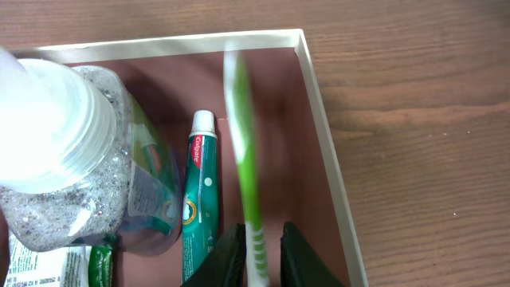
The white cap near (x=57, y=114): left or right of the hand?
I'd say left.

